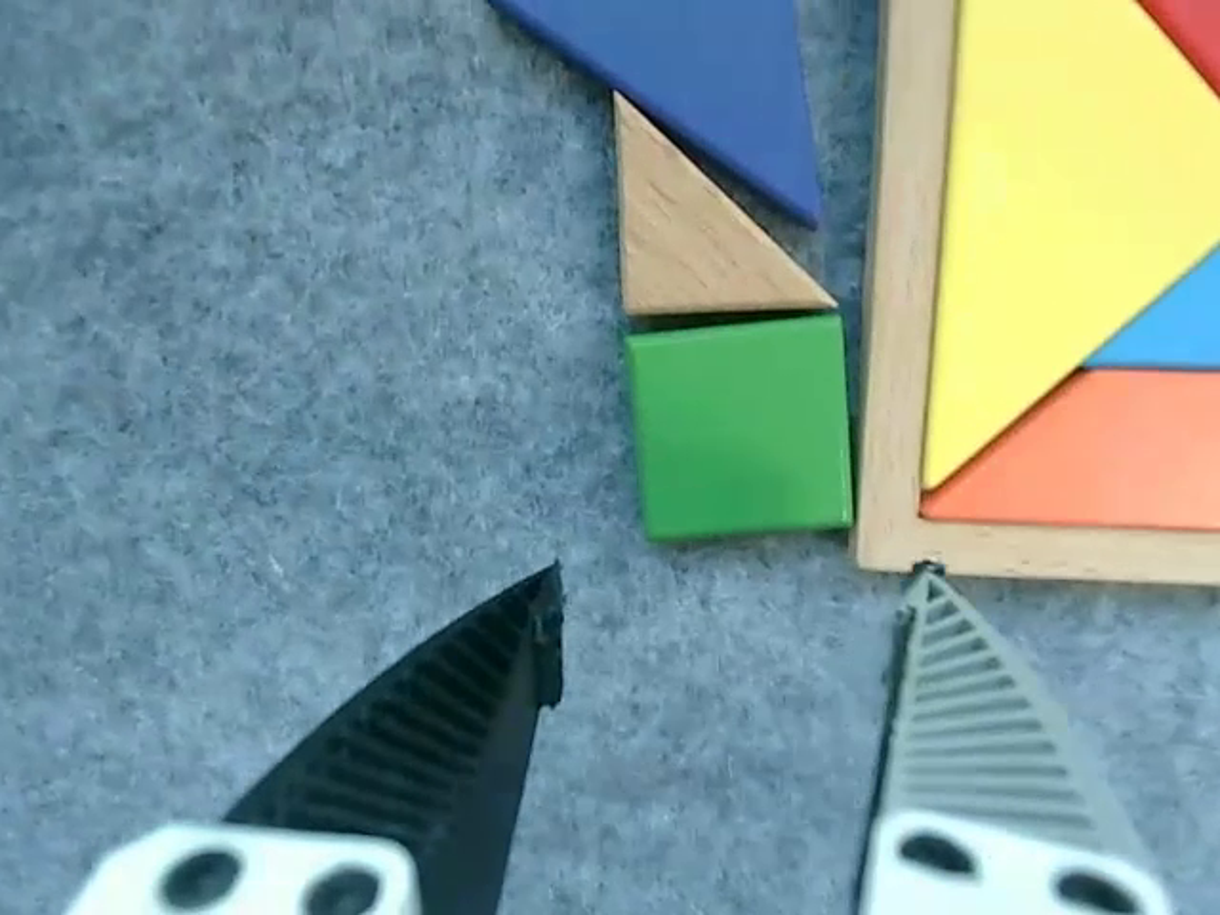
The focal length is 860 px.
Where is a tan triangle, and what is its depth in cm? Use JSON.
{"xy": [696, 244], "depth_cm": 13.7}
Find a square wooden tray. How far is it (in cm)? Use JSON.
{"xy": [879, 288], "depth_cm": 13.6}
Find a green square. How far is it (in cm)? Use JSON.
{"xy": [738, 426], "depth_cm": 14.2}
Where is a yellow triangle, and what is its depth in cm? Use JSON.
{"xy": [1068, 189], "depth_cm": 13.0}
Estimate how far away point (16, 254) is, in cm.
15.6
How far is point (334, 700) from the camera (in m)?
0.17
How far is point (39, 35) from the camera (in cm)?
14.8
